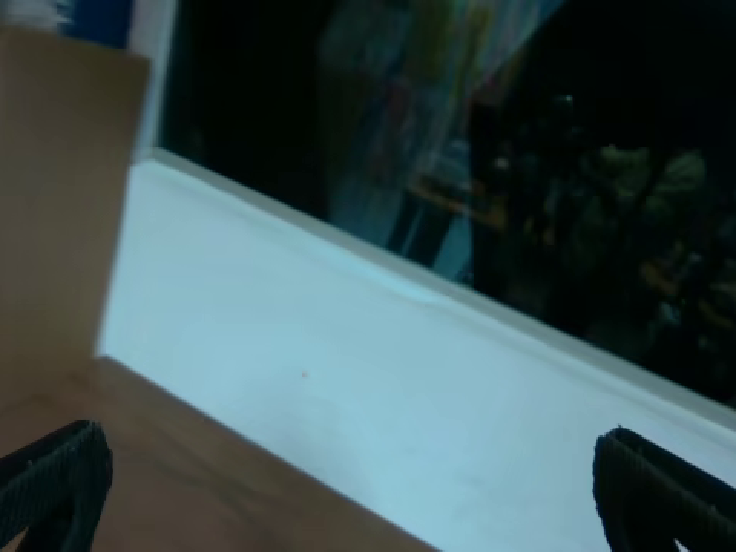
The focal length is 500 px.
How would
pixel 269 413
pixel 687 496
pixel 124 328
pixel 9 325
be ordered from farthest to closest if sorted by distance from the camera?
1. pixel 124 328
2. pixel 269 413
3. pixel 9 325
4. pixel 687 496

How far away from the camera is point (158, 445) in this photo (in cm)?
73.8

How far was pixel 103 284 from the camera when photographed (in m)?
0.788

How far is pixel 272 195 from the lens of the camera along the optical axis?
0.750 metres

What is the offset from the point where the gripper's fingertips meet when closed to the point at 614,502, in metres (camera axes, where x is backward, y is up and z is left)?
(0.005, -0.007, -0.048)

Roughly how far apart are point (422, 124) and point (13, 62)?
0.468 metres

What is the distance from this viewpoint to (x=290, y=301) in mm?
707

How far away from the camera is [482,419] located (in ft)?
2.134

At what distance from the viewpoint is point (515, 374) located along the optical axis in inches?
24.33

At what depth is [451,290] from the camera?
648 mm

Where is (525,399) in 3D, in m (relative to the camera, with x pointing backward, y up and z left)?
(-0.623, -0.153, -0.195)

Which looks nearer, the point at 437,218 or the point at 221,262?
the point at 437,218

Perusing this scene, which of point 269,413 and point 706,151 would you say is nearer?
point 706,151

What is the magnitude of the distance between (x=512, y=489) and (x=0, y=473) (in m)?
0.692

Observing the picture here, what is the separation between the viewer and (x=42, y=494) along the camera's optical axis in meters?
0.074

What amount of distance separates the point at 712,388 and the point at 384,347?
0.402 meters

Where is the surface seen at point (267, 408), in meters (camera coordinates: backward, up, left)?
(-0.778, -0.208, 0.158)

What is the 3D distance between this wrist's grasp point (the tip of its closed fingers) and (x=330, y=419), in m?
0.671

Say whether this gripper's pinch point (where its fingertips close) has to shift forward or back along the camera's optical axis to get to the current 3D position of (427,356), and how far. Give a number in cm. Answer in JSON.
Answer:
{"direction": "forward", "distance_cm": 55.9}

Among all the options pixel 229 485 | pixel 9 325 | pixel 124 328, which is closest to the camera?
pixel 9 325

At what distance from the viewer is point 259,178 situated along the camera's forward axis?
75.8 centimetres

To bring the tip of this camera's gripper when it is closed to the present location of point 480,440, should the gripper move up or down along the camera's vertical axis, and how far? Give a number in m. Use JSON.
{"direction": "down", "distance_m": 0.184}

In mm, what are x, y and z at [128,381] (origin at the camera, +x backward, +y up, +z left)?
(-829, -178, 406)

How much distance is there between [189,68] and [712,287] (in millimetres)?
758

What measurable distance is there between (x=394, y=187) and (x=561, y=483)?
0.442m

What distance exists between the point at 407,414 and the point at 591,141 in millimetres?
418

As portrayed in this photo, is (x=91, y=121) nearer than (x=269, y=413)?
Yes
